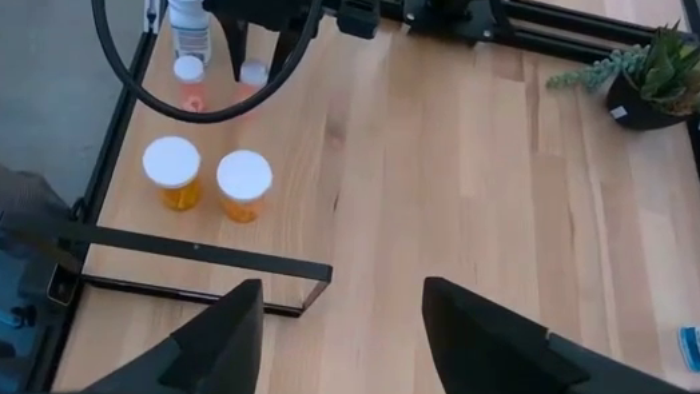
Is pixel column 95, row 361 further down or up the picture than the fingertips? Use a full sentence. In the picture, pixel column 95, row 361 appears further down.
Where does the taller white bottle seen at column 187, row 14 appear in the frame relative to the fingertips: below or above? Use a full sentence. In the frame, the taller white bottle seen at column 187, row 14 is above the fingertips.
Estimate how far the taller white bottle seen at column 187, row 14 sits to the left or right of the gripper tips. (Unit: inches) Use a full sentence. The off-center distance of the taller white bottle seen at column 187, row 14 from the gripper centerline is 4.8 inches to the left.
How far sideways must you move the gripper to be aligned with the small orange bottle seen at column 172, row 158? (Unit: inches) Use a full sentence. The left-right offset of the small orange bottle seen at column 172, row 158 with respect to the end effector is 4.7 inches to the left.
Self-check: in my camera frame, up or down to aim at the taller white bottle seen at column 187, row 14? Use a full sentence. To point right at the taller white bottle seen at column 187, row 14, the image-frame shift for the gripper is up.
